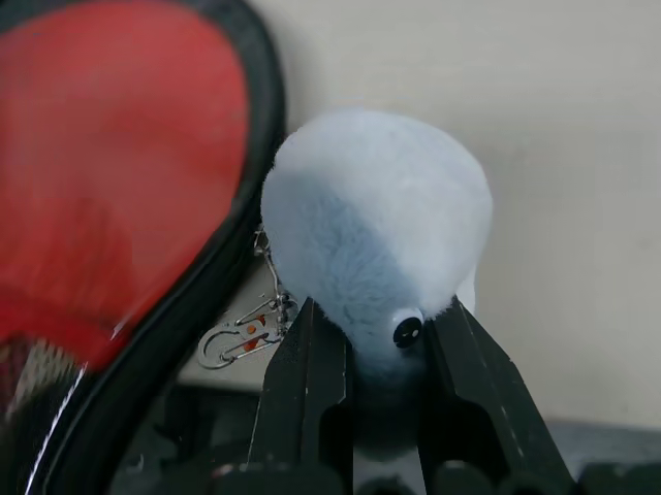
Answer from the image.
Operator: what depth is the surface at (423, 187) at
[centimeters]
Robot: Maybe 6.9 centimeters.
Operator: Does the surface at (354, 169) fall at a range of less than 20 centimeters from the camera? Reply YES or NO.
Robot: YES.
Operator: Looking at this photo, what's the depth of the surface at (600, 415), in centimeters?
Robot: It's about 11.3 centimeters away.
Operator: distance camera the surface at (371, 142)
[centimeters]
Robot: I'd estimate 7.2 centimeters.
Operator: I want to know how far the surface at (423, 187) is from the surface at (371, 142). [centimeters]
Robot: Close to 1.2 centimeters.
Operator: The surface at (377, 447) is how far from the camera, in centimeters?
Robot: The camera is 7.3 centimeters from the surface at (377, 447).
